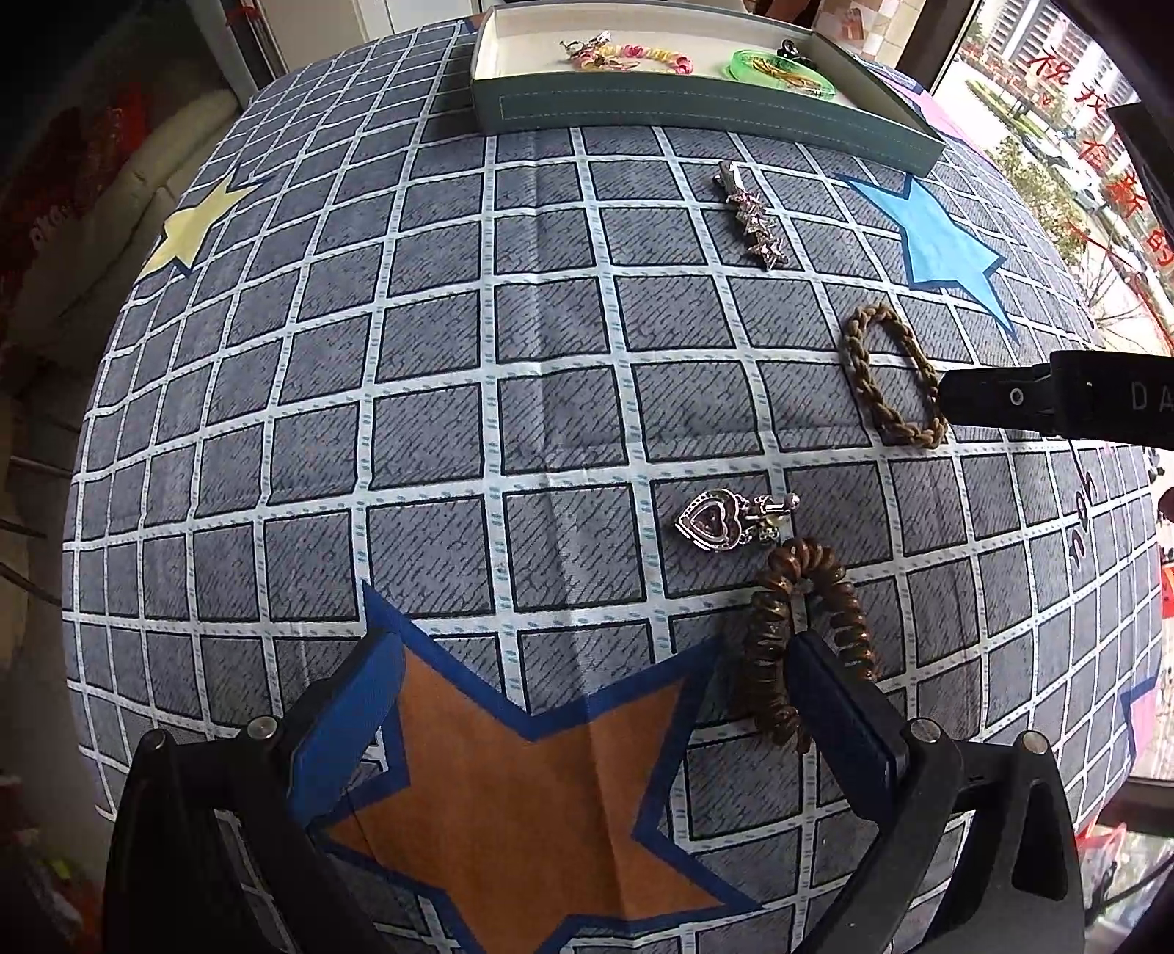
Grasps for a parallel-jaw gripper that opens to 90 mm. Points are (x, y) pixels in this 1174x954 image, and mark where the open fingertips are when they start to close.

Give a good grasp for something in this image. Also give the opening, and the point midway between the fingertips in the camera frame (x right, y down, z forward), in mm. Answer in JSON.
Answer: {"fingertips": [[690, 207], [787, 207]], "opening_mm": 48, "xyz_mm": [65, -128, 158]}

